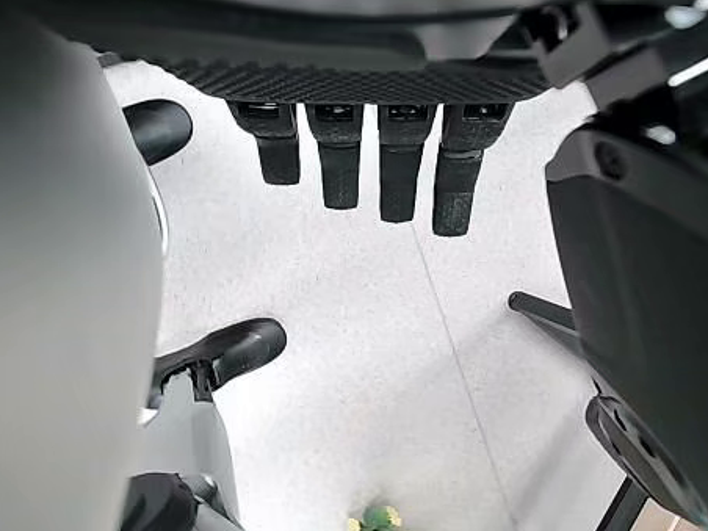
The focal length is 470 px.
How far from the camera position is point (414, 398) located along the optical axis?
716 mm

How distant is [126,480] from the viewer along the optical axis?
0.132 m

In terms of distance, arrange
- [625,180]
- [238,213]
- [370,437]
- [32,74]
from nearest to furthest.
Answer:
[625,180], [32,74], [238,213], [370,437]

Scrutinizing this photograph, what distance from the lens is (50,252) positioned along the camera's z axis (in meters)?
0.091

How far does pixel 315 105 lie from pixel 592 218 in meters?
0.065

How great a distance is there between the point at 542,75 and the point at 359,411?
65.9 centimetres

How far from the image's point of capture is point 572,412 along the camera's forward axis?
33.09 inches

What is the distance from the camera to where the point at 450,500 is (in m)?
0.771

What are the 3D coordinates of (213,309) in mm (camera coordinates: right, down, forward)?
(-174, 54, 599)

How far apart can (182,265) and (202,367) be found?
0.124m

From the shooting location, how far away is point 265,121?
118 mm

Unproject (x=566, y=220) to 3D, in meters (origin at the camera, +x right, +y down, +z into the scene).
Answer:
(0.035, -0.008, 0.077)

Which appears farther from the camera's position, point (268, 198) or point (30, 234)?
point (268, 198)

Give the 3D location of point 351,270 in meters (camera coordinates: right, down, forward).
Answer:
(-0.002, 0.005, 0.650)

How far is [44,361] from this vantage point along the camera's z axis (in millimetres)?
92

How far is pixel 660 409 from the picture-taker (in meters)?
0.077

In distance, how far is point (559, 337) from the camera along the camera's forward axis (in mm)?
677

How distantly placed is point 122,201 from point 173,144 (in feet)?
1.543

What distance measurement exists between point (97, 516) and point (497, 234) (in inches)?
26.57

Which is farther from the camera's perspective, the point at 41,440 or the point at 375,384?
the point at 375,384

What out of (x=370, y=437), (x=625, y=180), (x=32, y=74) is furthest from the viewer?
(x=370, y=437)

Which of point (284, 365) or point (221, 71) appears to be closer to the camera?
point (221, 71)

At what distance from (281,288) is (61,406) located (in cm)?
52.8
